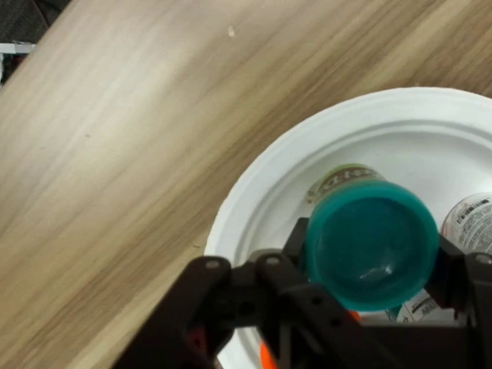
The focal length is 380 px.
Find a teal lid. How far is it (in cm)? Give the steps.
Pixel: (372, 237)
Endpoints: (305, 245), (437, 245)
Size in the image = 437 - 305 = 132 px
True size ~ 5.1 cm
Distance from the camera = focal length * true size / size in the image = 380 * 5.1 / 132 = 14.7 cm
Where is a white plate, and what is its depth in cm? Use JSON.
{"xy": [449, 142], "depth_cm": 19.9}
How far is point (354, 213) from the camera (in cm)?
15.3
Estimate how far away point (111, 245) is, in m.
0.209
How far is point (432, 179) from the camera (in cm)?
20.9
